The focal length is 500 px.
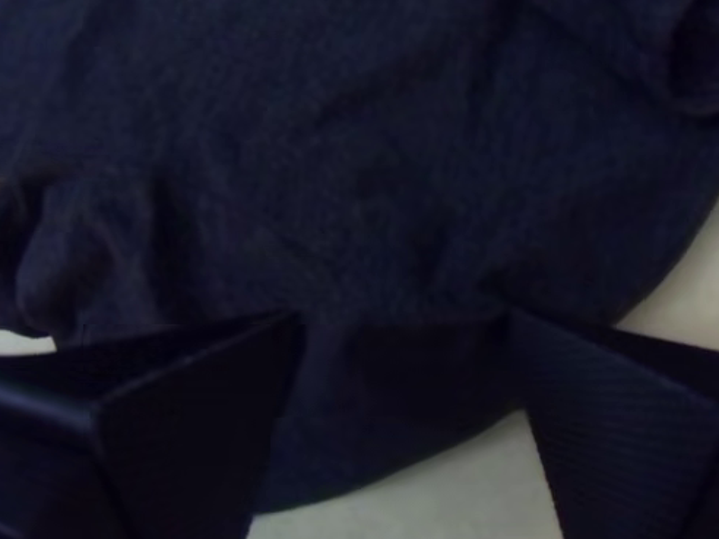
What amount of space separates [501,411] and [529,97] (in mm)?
84

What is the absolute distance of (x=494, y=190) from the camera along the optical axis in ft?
0.41

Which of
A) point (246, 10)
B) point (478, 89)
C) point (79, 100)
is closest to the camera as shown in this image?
point (478, 89)

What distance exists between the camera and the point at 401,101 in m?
0.13

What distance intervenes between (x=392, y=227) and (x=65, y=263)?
11.5 cm

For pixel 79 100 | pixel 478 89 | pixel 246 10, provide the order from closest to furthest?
1. pixel 478 89
2. pixel 246 10
3. pixel 79 100

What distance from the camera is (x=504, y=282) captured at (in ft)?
0.39

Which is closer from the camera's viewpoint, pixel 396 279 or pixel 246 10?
pixel 396 279

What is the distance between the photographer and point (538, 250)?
0.386ft

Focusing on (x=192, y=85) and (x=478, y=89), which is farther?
(x=192, y=85)

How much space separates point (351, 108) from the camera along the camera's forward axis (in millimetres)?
138

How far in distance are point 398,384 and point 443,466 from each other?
32 mm

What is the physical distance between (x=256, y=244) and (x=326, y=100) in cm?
4.8

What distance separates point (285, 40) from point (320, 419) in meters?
0.12

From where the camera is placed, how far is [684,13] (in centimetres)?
8.6

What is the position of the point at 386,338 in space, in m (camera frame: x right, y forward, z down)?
(0.007, 0.134, 0.018)

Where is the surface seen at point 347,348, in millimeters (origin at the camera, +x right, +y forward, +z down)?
(-4, 138, 22)

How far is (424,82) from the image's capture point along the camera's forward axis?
5.18 inches

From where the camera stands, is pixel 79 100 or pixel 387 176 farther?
pixel 79 100

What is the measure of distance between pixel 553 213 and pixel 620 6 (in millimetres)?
54

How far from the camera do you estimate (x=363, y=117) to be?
0.450 ft

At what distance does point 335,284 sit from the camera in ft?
0.46

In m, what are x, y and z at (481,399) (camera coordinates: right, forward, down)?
(0.031, 0.125, 0.034)
